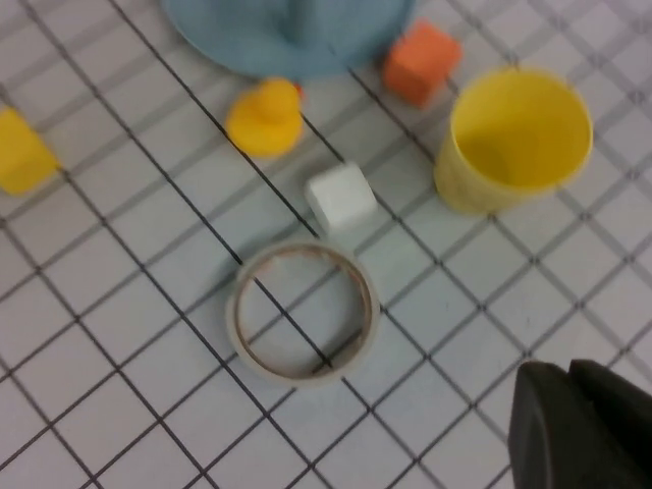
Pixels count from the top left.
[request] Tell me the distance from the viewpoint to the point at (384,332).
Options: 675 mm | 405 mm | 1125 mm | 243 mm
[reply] 405 mm
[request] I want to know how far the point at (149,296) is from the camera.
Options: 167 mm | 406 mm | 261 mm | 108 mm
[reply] 406 mm
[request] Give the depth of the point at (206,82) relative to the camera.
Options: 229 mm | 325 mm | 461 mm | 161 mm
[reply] 461 mm
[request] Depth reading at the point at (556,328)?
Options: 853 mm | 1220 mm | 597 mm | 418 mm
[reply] 418 mm
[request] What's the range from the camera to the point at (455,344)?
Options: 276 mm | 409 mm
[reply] 409 mm
